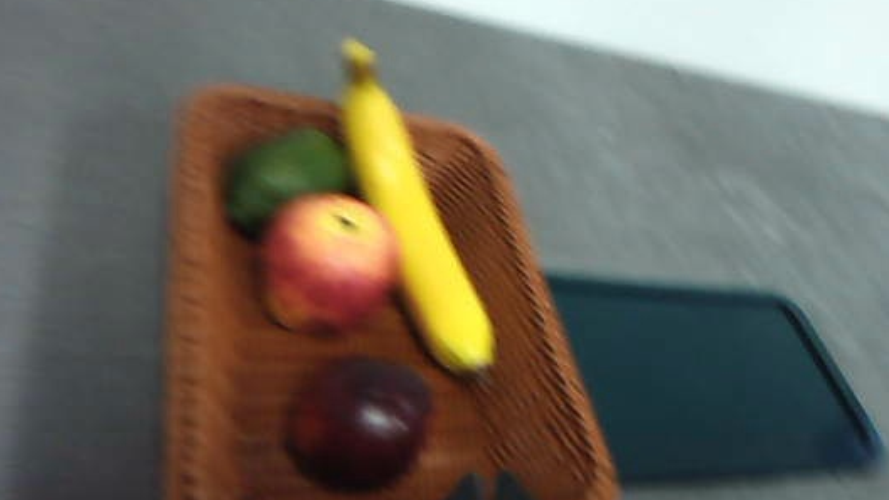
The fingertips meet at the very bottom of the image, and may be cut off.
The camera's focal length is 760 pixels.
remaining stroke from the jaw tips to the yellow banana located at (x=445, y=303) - 283mm.
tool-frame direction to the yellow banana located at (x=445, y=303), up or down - Down.
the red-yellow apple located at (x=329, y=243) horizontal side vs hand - Left.
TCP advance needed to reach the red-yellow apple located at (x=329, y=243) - 255mm.
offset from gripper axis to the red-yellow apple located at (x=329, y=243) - 79mm to the left, 27mm down.
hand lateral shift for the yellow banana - 25mm to the left.
